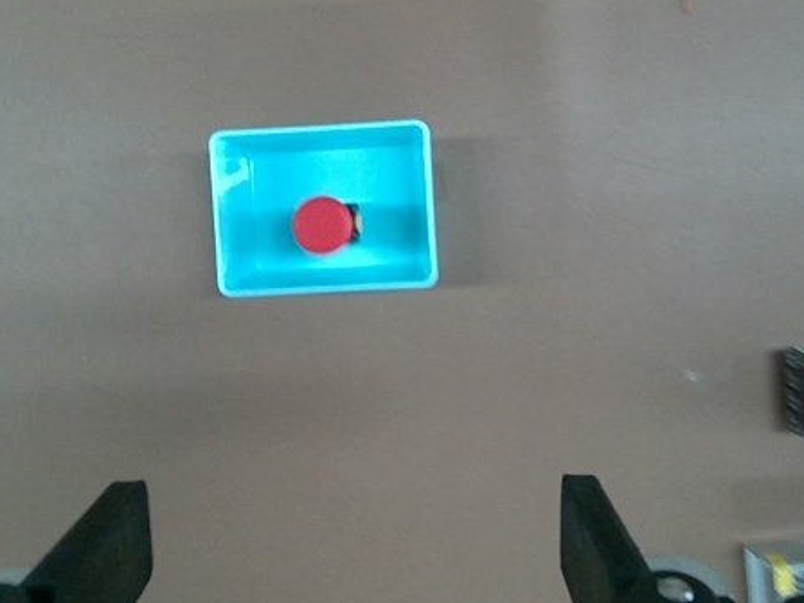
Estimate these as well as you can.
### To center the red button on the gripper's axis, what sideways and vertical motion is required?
0.041 meters to the left and 0.045 meters up

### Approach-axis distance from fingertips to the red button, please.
roughly 0.287 meters

